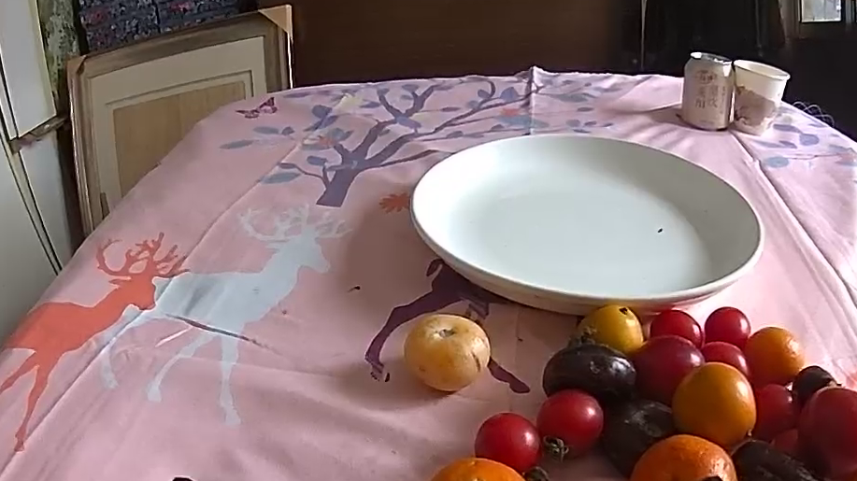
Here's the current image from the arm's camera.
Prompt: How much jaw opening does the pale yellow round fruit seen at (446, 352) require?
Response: Approximately 1.7 inches.

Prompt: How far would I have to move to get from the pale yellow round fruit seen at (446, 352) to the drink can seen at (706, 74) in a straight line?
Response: Approximately 21.5 inches.

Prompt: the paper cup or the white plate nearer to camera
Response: The white plate.

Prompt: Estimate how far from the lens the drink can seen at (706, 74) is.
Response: Approximately 23.7 inches.

